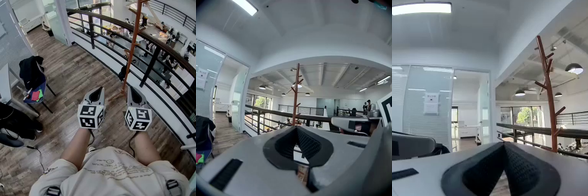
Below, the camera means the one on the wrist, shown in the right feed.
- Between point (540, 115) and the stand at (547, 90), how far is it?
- 6.8 meters
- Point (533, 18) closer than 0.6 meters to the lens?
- No
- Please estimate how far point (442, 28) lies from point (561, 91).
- 7.2 meters
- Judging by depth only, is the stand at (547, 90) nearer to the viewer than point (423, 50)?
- Yes
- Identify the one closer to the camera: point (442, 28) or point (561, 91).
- Point (442, 28)
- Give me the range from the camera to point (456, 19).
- 2.2 meters
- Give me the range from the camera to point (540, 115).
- 6.3 meters
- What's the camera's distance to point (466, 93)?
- 4.7 meters
